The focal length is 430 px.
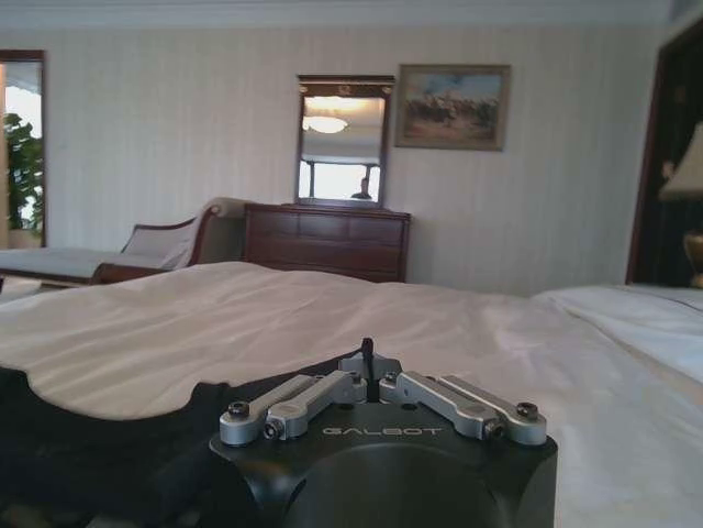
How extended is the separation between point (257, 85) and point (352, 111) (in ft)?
2.667

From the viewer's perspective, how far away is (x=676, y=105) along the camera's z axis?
109.58 inches

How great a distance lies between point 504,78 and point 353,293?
2.713 meters

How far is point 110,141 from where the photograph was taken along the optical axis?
146.03 inches

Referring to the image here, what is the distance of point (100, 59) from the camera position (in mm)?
3653

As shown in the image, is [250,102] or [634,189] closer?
[634,189]

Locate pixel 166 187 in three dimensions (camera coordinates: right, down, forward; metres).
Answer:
(-1.541, -0.685, 3.661)

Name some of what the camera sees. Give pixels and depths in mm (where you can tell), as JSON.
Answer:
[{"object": "black shirt", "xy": [88, 439]}, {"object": "white sheet", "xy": [274, 320], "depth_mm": 741}]

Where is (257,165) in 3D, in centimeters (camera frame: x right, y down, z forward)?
(-72.6, -83.1, 350.1)

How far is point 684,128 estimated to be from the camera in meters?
2.770

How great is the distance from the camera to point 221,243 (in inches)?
120.79

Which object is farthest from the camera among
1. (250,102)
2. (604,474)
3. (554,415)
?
(250,102)

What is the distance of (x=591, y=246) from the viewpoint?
3108mm

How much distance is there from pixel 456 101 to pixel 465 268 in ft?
4.101

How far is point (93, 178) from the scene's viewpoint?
148.43 inches

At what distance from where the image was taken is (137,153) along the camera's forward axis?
367.6cm

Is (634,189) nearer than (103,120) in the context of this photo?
Yes

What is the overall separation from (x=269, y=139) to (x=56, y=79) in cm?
204.4
